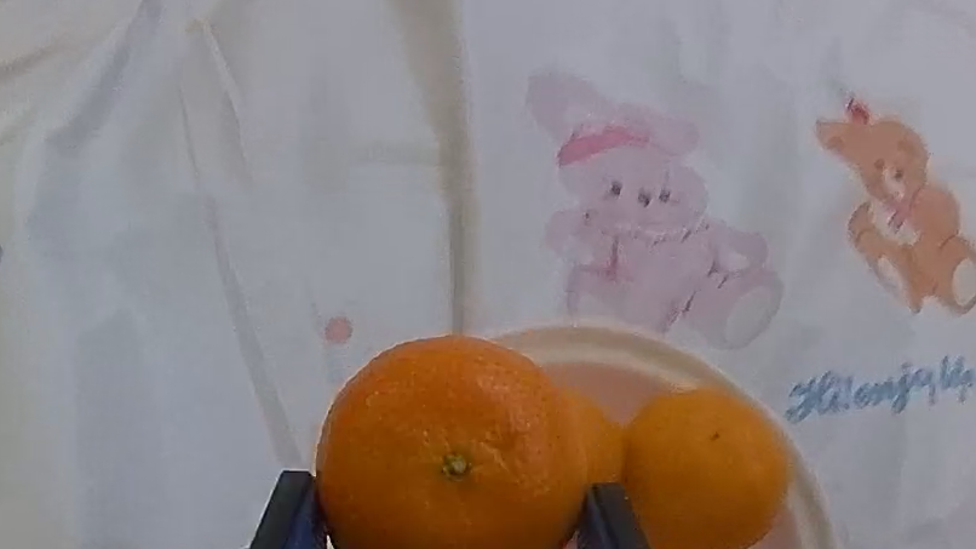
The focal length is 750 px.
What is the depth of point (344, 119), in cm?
32.9
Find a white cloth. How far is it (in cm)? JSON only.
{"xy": [326, 44], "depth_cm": 35.1}
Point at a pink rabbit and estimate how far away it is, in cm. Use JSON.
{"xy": [649, 257], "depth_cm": 32.7}
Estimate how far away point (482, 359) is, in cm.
11.3
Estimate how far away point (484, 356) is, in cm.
11.4
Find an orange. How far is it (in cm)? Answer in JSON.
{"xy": [447, 453], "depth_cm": 10.4}
